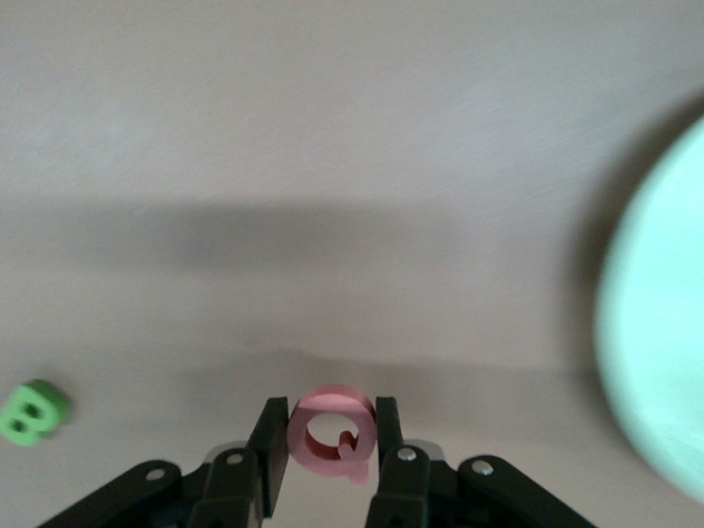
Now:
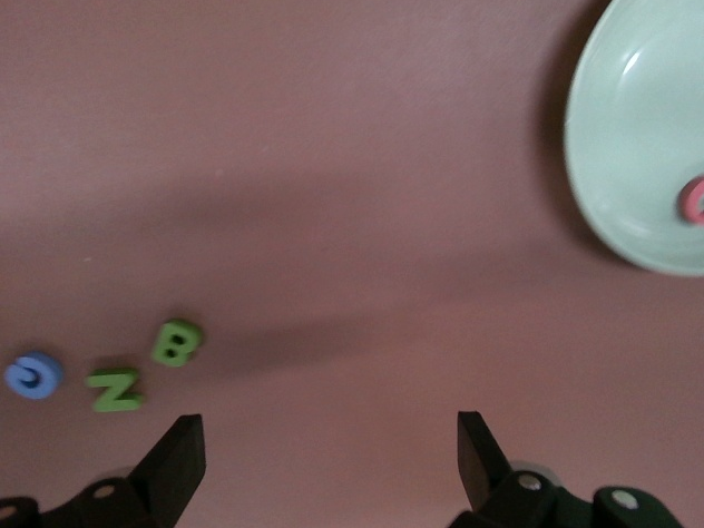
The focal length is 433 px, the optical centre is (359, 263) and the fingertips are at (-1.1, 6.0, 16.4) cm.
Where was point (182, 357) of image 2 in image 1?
[32, 434]
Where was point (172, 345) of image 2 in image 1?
[22, 415]
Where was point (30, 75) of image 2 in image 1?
out of view
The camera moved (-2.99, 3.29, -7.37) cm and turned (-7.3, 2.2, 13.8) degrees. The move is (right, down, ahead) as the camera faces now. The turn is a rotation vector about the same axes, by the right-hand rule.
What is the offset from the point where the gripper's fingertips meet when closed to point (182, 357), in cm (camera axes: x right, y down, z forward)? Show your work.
Same point in image 1: (32, 434)
Lens distortion: small
Without the rotation = (32, 434) rotated by (7.3, -2.2, -13.8) degrees = (66, 449)
Parallax in x = 66 − 182 = -116 px
Pixels from centre = 66 − 359 = -293 px
Depth = (focal length × move right − pixels from centre × move ahead) ÷ parallax = (433 × (-2.99) − (-293) × (-7.37)) ÷ (-116) = (-1294.67 − 2159.41) ÷ (-116) = -3454.08 ÷ (-116) = 29.8 cm
Right of the camera = (x − centre x) × depth ÷ focal length = (182 − 359) × 29.8 ÷ 433 = -12.2 cm
Down from the camera = (y − centre y) × depth ÷ focal length = (357 − 263) × 29.8 ÷ 433 = 6.5 cm
Offset = (right, down, depth) − fingertips = (-12.2, 6.5, 29.8) − (-1.1, 6.0, 16.4) = (-11.1, 0.5, 13.4) cm
Between the fingers? no
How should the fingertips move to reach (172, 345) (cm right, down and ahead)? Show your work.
Same point in image 1: (22, 415)
Lens distortion: small
Without the rotation = (22, 415) rotated by (7.3, -2.2, -13.8) degrees = (51, 435)
Parallax in x = 51 − 172 = -121 px
Pixels from centre = 51 − 359 = -308 px
Depth = (focal length × move right − pixels from centre × move ahead) ÷ parallax = (433 × (-2.99) − (-308) × (-7.37)) ÷ (-121) = (-1294.67 − 2269.96) ÷ (-121) = -3564.63 ÷ (-121) = 29.5 cm
Right of the camera = (x − centre x) × depth ÷ focal length = (172 − 359) × 29.5 ÷ 433 = -12.7 cm
Down from the camera = (y − centre y) × depth ÷ focal length = (345 − 263) × 29.5 ÷ 433 = 5.6 cm
Offset = (right, down, depth) − fingertips = (-12.7, 5.6, 29.5) − (-1.1, 6.0, 16.4) = (-11.6, -0.4, 13.1) cm
Between the fingers? no
